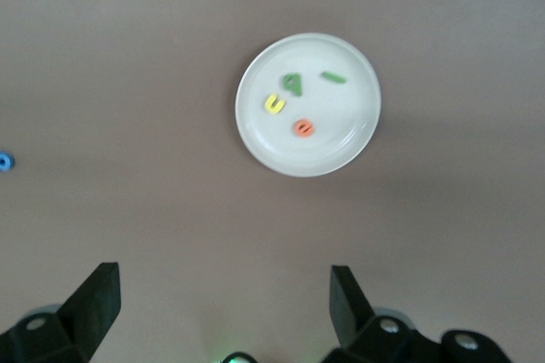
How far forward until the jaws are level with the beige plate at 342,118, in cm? 35.6 centimeters
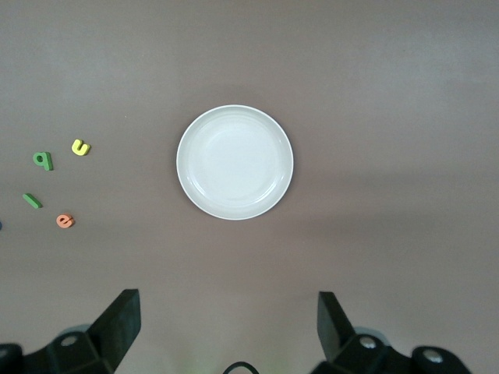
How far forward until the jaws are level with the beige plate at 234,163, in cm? 37.8 centimeters
